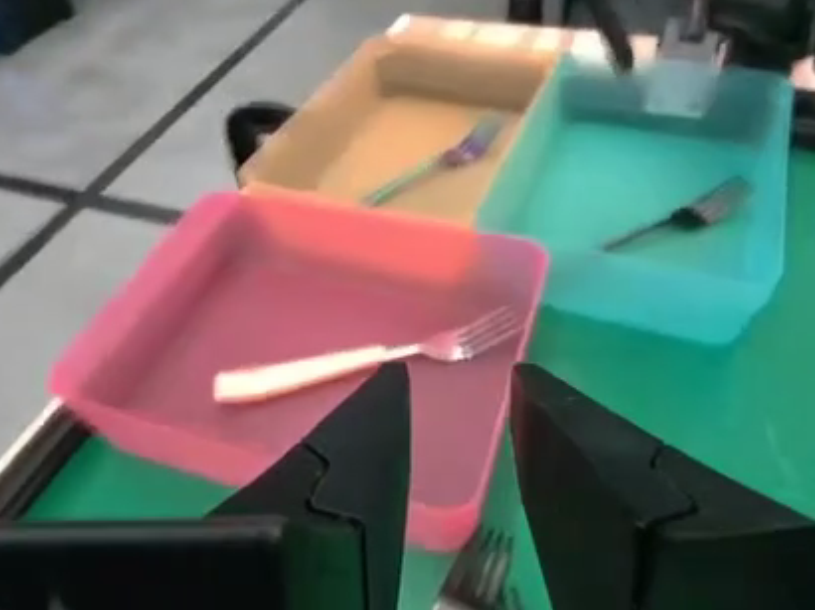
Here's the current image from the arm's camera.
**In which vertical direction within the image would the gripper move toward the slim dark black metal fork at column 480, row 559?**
down

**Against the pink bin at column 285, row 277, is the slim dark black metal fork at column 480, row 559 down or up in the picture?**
down

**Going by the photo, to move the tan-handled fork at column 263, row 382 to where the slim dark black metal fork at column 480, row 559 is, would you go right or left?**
right

